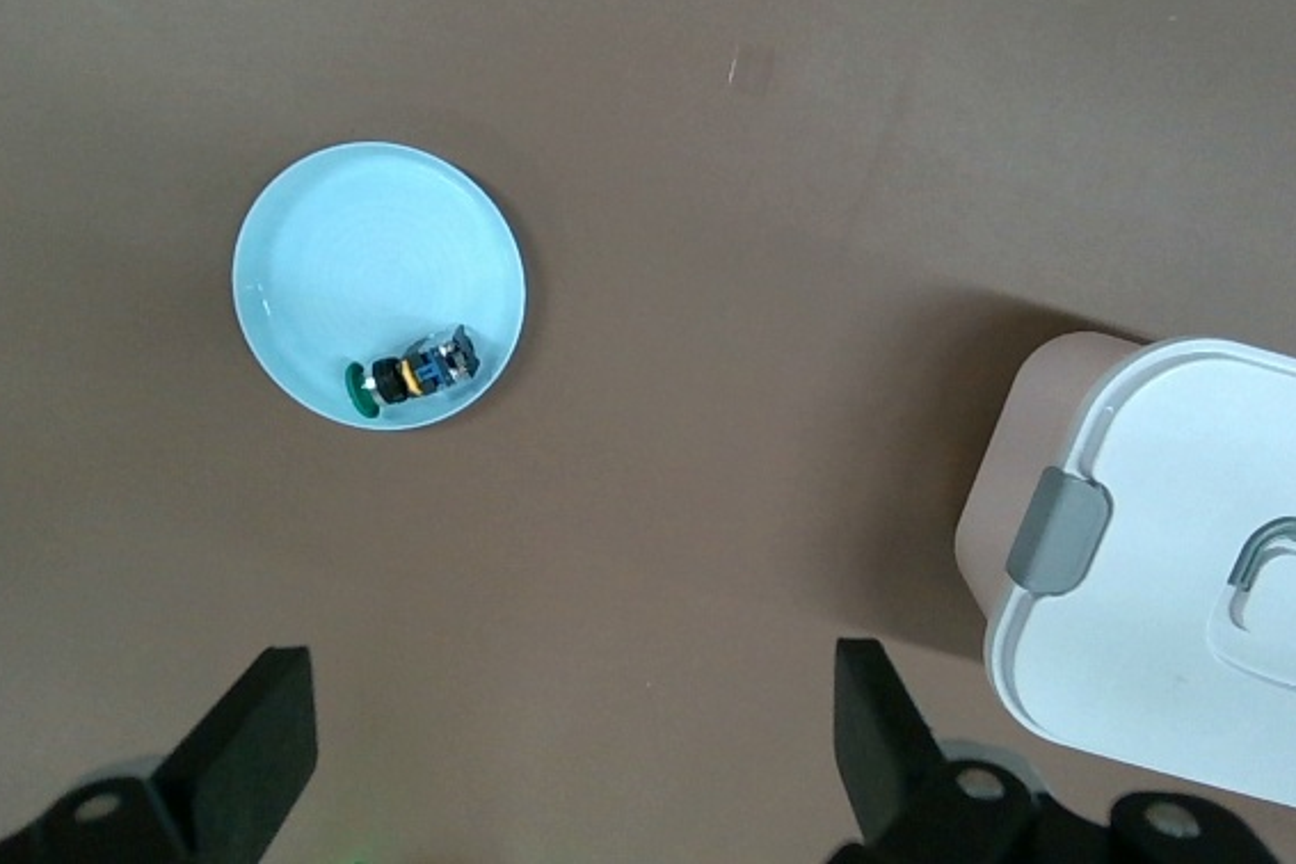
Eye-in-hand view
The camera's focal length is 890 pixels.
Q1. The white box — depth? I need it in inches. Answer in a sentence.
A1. It's 17.8 inches away.

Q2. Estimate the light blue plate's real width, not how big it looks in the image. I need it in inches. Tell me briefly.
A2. The light blue plate: about 7.4 inches.

